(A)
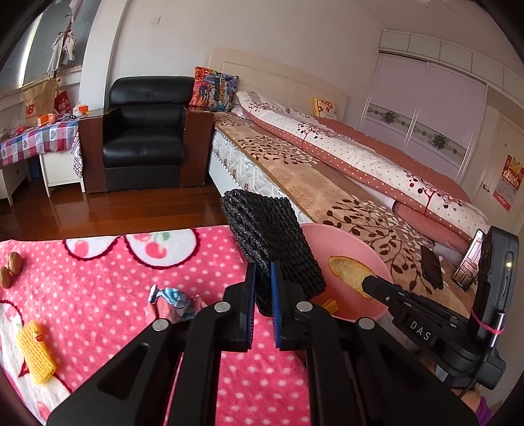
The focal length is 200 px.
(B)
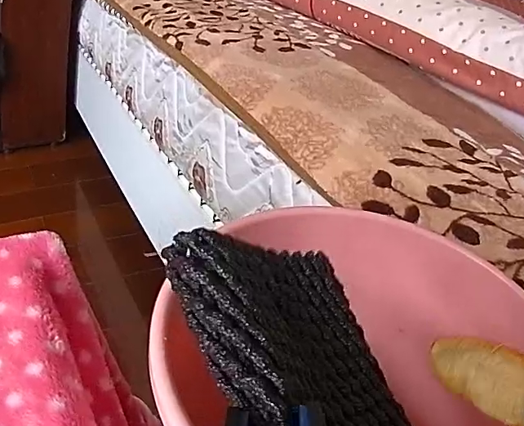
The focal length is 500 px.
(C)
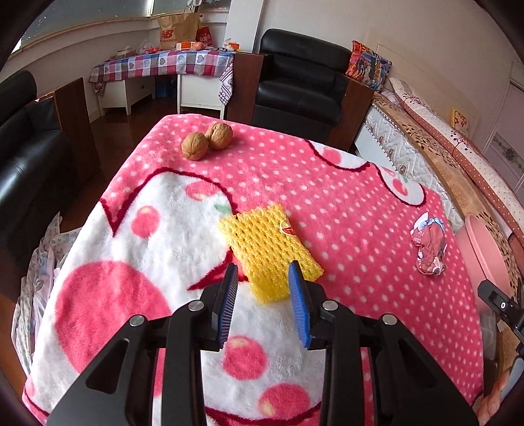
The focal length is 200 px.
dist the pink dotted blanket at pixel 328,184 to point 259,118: 118cm
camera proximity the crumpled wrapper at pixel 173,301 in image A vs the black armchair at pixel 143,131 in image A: the crumpled wrapper
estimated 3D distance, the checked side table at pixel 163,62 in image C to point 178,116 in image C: 127cm
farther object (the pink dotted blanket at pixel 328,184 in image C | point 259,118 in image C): point 259,118 in image C
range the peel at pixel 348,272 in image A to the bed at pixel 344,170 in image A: 61cm
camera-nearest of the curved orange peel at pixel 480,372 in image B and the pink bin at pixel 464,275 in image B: the curved orange peel
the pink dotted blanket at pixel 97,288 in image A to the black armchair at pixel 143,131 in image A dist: 136cm
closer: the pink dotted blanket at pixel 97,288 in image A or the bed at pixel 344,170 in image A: the pink dotted blanket
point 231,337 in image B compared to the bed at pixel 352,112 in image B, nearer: point 231,337 in image B
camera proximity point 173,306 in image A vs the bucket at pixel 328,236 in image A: point 173,306 in image A
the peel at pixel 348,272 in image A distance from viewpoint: 19cm
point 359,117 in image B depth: 50cm
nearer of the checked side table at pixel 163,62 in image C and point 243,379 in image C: point 243,379 in image C
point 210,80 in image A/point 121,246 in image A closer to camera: point 121,246 in image A
